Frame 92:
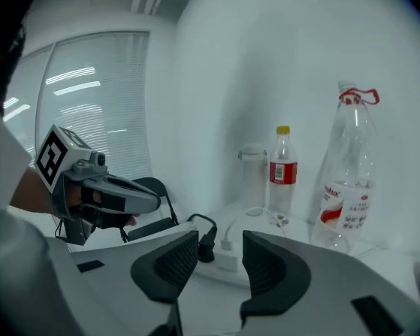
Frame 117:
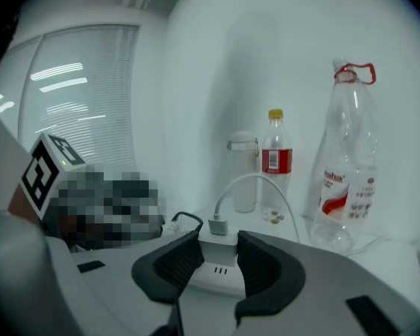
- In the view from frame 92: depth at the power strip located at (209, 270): 0.16 m.
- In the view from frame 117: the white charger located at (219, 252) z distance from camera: 0.09 m.
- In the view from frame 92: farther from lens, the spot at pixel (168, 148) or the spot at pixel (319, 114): The spot at pixel (168, 148).
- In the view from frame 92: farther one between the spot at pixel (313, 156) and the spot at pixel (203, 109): The spot at pixel (203, 109).
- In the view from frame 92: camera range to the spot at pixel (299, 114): 0.20 m.
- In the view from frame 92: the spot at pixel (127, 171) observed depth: 0.92 m.
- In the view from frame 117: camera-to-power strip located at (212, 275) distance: 0.13 m.
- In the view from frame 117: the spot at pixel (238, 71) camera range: 0.26 m.
